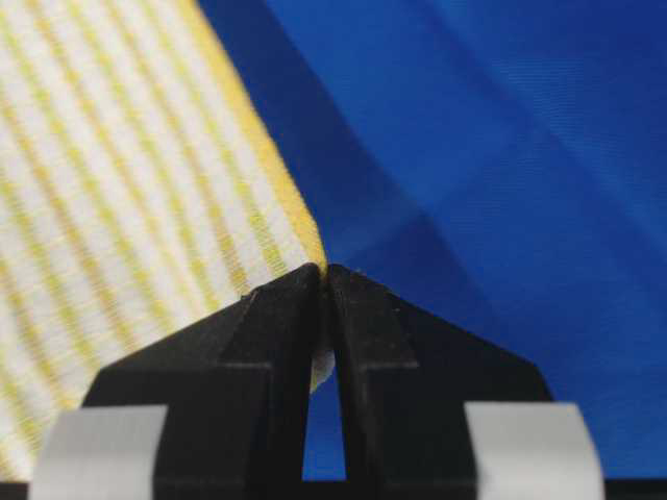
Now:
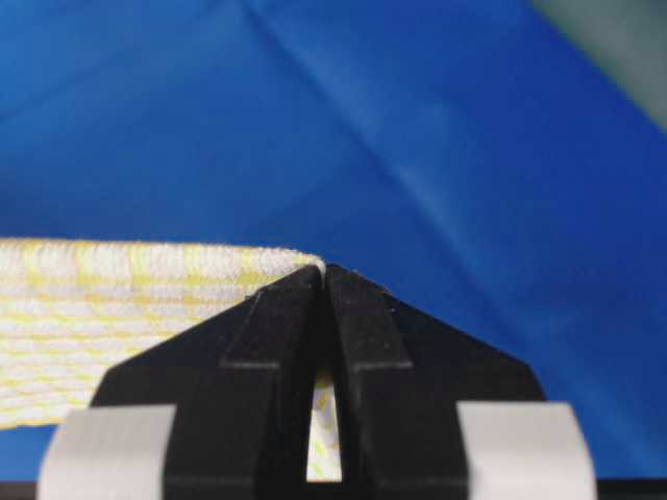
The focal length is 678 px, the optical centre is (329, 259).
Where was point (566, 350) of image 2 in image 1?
[550, 112]
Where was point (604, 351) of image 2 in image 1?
[597, 114]
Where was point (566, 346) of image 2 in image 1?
[551, 108]
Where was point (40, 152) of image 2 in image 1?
out of view
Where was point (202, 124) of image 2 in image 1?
out of view
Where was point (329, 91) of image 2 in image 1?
out of view
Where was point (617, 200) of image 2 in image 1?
out of view
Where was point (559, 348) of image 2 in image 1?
[542, 110]
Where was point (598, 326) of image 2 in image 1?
[591, 86]
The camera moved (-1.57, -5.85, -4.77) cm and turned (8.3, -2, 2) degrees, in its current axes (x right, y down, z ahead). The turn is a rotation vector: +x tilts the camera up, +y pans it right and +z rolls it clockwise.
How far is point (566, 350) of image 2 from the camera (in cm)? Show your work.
Same point in image 1: (550, 112)
Lens distortion: small
With the camera's turn undone = (550, 112) rotated by (-8.3, 2, -2) degrees = (568, 203)
Shift in y = 203 - 350 = -147 px
Pixels from centre = 203 - 259 = -56 px
Depth = (focal length * move down - pixels from centre * move ahead) / shift = (678 * (-5.85) - (-56) * (-4.77)) / (-147) = (-3966.3 - 267.12) / (-147) = -4233.42 / (-147) = 28.8 cm
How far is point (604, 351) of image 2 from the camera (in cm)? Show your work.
Same point in image 1: (597, 114)
Lens distortion: small
With the camera's turn undone = (597, 114) rotated by (-8.3, 2, -2) degrees = (615, 203)
Shift in y = 203 - 351 = -148 px
Pixels from centre = 203 - 259 = -56 px
Depth = (focal length * move down - pixels from centre * move ahead) / shift = (678 * (-5.85) - (-56) * (-4.77)) / (-148) = (-3966.3 - 267.12) / (-148) = -4233.42 / (-148) = 28.6 cm
